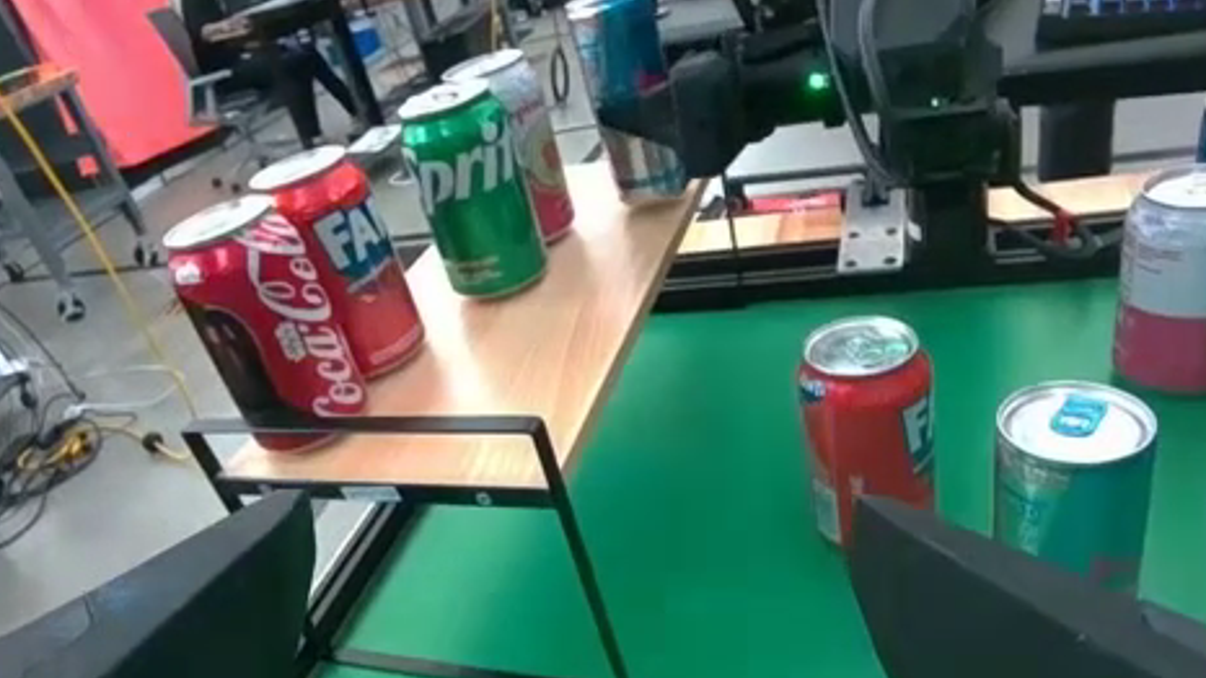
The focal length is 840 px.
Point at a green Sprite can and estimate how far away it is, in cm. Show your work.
Location: (456, 117)
Opposite edges: (442, 85), (499, 292)
Apparent size = sqrt((499 - 442)**2 + (292 - 85)**2) = 215 px
Real size ~ 12.4 cm
Depth = focal length * real size / apparent size = 840 * 12.4 / 215 = 48.4 cm
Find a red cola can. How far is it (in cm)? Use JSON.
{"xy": [865, 371], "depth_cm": 40.1}
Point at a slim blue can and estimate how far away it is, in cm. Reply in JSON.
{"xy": [1072, 425], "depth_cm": 31.8}
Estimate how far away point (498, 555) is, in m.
0.55
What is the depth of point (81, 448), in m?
2.75
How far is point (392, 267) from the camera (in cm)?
46.6
